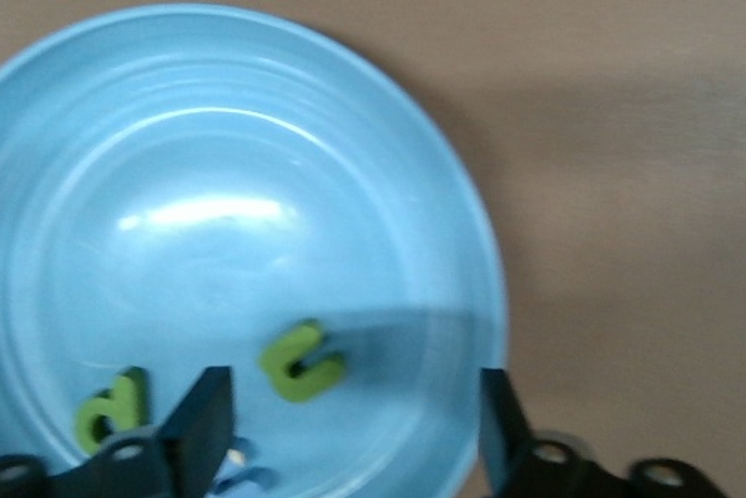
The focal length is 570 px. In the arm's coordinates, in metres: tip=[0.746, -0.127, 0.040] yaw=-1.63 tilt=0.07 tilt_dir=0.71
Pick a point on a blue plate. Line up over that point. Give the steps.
Blue plate: pixel (90, 130)
Spot straight below the gripper: (366, 368)
Error right in the picture: about -0.093 m
Error up in the picture: about 0.086 m
Picture right, in the arm's axes = (cos(yaw), sin(yaw)) = (cos(-1.63), sin(-1.63)) = (-0.059, -0.998)
Picture up, in the arm's axes = (-sin(yaw), cos(yaw)) = (0.998, -0.059)
Move = error right * picture right + error up * picture up = -0.093 * (-0.059, -0.998) + 0.086 * (0.998, -0.059) = (0.091, 0.088) m
Goal = tip + move = (0.746, -0.127) + (0.091, 0.088) = (0.837, -0.039) m
Distance to move = sqrt(0.091^2 + 0.088^2) = 0.127 m
Lined up already (within 0.02 m)? 0.127 >= 0.02, so no
